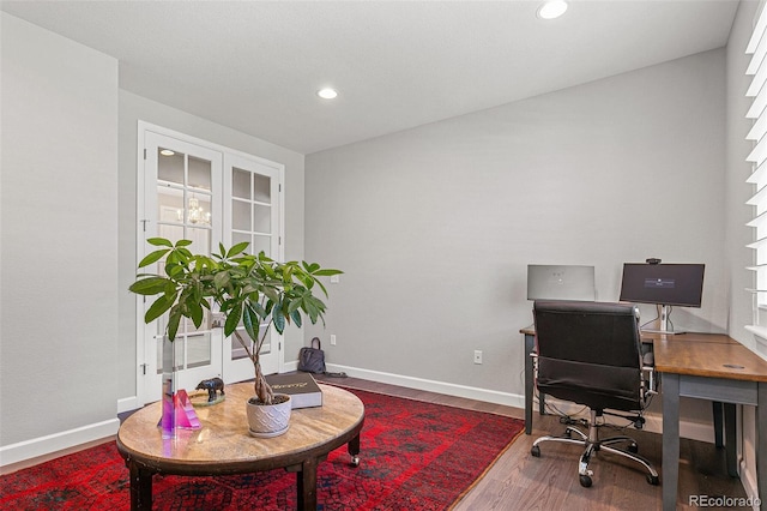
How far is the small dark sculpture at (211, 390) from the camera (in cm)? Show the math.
Opposite edges: (205, 379), (222, 396)
Physical span ≈ 12.2 cm
Apparent span = √((222 - 205)² + (396 - 379)²) = 24 px
Focal length ≈ 420 px
Distance = focal length · physical span / apparent span = 420 · 12.2 / 24 = 213.5 cm
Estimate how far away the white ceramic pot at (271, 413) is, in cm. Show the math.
Opposite edges: (246, 415), (290, 415)
Physical span ≈ 17.5 cm
Apparent span = 290 - 246 = 44 px
Distance = focal length · physical span / apparent span = 420 · 17.5 / 44 = 167.0 cm
